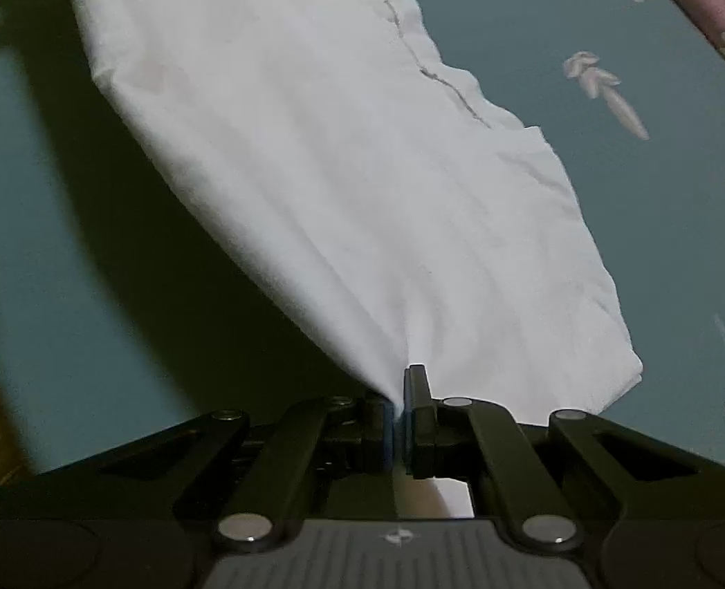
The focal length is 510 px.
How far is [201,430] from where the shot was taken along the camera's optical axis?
9.0cm

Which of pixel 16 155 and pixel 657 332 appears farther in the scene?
pixel 657 332

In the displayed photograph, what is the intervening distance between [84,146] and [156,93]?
114 mm

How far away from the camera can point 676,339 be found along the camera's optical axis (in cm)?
33.4

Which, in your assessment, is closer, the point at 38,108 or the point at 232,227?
the point at 232,227

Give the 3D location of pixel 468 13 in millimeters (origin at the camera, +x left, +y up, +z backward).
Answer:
(-90, 245, -395)

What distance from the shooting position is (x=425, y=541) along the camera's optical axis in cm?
6.1

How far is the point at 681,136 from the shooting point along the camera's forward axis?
18.52 inches

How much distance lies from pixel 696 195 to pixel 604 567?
50.4cm

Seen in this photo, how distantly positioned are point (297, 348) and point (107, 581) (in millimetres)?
175

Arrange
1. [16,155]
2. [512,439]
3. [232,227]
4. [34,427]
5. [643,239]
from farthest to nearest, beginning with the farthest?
[643,239], [16,155], [34,427], [232,227], [512,439]

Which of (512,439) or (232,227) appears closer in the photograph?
(512,439)

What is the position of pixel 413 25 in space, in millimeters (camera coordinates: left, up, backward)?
(-30, 169, -292)

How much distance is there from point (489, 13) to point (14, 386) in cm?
45.5

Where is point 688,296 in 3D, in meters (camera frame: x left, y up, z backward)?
(-0.266, -0.005, -0.361)

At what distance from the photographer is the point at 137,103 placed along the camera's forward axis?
12.9cm

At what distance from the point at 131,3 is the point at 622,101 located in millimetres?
464

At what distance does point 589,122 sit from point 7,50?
44.0 cm

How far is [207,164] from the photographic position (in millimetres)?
129

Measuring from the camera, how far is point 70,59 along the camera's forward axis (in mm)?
230

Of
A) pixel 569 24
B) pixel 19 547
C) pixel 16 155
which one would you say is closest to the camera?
pixel 19 547

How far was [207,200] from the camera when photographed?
129 mm

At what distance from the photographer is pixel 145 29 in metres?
0.142
